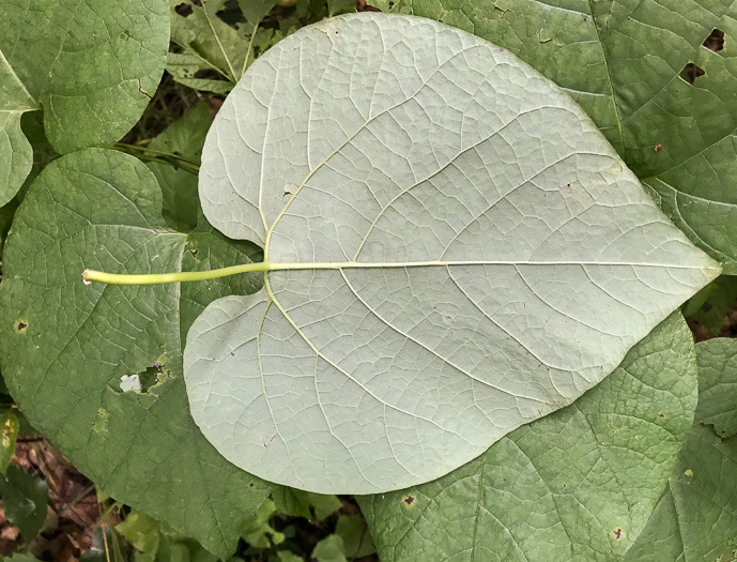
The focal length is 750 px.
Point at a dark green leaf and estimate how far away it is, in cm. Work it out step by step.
Pixel: (558, 472)
Edges: (382, 559), (693, 395)
Apparent span = sqrt((693 - 382)^2 + (559 - 395)^2) = 352 px
Actual span: about 12.0 cm
Distance from the camera = focal length * actual span / apparent span = 750 * 12.0 / 352 = 25.6 cm
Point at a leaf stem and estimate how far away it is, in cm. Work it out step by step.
Pixel: (172, 276)
Edges: (85, 281), (269, 268)
Apparent span = sqrt((269 - 85)^2 + (281 - 268)^2) = 184 px
Actual span: about 5.4 cm
Distance from the camera = focal length * actual span / apparent span = 750 * 5.4 / 184 = 22.0 cm
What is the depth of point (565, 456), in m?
0.257
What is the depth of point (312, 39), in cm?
24.1
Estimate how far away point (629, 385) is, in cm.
25.4
